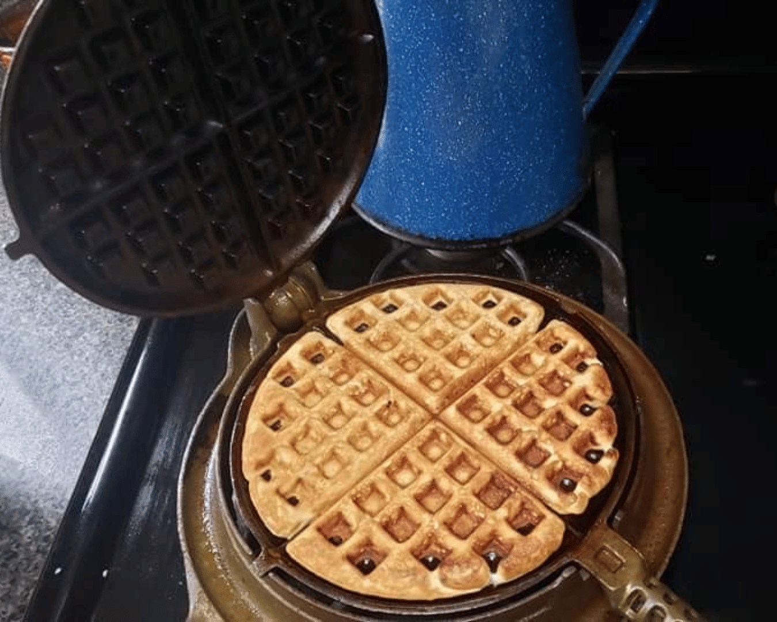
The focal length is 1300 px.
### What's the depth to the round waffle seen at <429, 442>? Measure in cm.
roughly 61.4 cm

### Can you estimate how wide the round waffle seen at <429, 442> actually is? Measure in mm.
roughly 174 mm

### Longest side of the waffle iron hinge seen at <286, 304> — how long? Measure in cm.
roughly 4.6 cm

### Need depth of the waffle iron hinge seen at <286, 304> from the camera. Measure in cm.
roughly 66.1 cm

